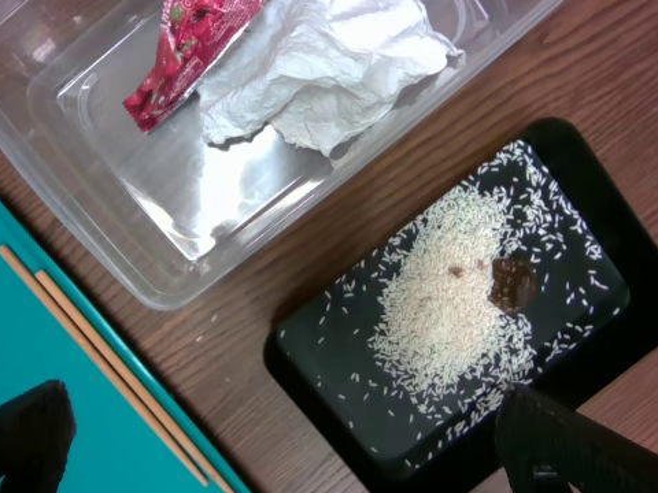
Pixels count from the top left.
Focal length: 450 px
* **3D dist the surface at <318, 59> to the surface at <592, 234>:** 260 millimeters
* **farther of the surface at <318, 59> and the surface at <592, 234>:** the surface at <592, 234>
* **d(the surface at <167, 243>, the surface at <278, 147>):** 110 millimeters
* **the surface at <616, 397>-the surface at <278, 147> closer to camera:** the surface at <278, 147>
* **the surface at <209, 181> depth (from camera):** 326 millimeters
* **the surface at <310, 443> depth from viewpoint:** 357 millimeters
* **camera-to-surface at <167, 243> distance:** 326 millimeters
